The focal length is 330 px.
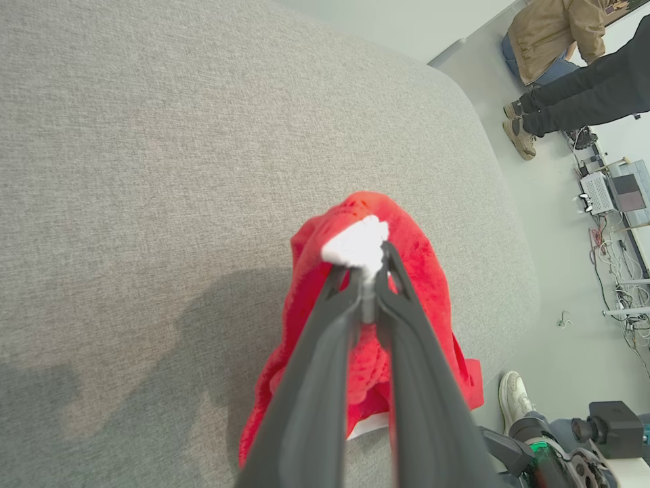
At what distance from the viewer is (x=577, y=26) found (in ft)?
5.683

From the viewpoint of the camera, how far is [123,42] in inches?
8.39

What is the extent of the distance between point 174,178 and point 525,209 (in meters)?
1.776

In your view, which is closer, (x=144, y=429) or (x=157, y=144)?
(x=144, y=429)

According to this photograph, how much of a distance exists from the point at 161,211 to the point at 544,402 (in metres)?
1.488

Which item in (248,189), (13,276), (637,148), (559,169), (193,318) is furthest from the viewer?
(637,148)

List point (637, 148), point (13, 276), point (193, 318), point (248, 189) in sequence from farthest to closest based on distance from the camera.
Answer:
point (637, 148), point (248, 189), point (193, 318), point (13, 276)

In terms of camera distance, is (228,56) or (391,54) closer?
(228,56)

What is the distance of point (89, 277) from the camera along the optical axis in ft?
0.558

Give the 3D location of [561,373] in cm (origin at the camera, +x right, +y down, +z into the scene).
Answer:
(102.7, 56.7, 134.7)

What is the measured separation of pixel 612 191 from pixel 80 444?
3.345 meters

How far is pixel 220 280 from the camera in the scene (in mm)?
208

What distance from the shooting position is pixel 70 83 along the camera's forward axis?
0.187m

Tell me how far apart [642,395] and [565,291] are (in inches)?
49.71

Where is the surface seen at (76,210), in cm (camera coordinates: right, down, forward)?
(-12.5, -1.7, 17.3)

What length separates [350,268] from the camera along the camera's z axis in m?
0.087

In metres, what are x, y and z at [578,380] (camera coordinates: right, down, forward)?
(1.176, 0.638, 1.427)

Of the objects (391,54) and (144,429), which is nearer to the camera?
(144,429)

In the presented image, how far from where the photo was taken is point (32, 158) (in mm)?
168

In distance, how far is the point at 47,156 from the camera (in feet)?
0.563

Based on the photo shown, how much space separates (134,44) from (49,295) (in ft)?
0.539

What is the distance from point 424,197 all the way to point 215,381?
281mm

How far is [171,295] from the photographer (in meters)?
0.190
